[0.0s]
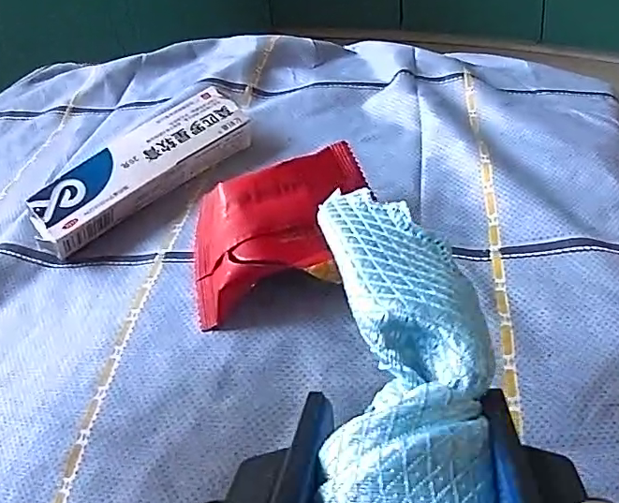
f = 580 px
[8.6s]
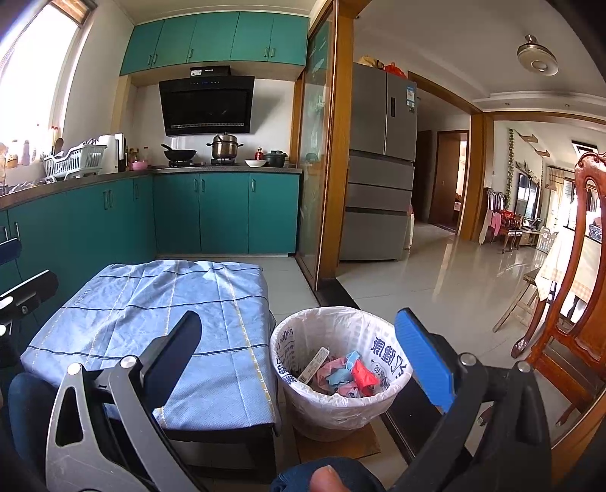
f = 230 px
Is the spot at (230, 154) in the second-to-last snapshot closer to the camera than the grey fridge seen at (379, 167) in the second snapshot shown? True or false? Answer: true
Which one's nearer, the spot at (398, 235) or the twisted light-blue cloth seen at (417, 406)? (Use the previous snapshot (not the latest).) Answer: the twisted light-blue cloth seen at (417, 406)
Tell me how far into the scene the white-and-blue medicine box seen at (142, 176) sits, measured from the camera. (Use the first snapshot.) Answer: 298 millimetres
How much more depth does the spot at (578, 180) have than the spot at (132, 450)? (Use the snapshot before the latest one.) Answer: 82 millimetres
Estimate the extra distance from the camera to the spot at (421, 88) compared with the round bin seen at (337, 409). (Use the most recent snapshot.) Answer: 2296 millimetres
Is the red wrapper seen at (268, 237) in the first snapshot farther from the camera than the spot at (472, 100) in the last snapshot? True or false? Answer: false
